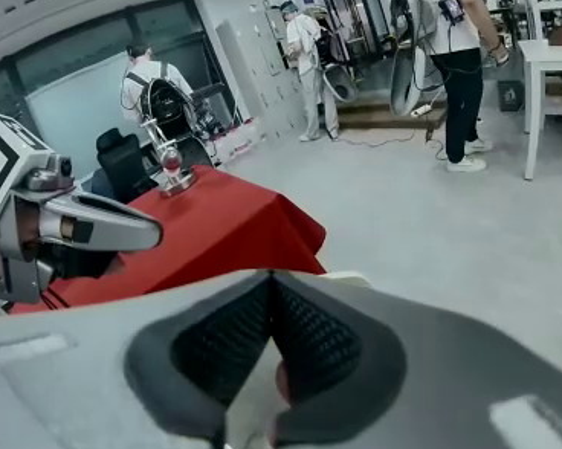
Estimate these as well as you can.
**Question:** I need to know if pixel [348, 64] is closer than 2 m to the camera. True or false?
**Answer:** false

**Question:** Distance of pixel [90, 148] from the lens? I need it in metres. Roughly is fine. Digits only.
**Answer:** 2.3

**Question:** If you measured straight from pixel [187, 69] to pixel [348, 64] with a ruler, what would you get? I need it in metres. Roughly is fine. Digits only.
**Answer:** 3.0

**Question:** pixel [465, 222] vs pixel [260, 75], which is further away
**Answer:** pixel [260, 75]

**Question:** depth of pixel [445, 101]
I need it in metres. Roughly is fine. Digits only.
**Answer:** 2.0

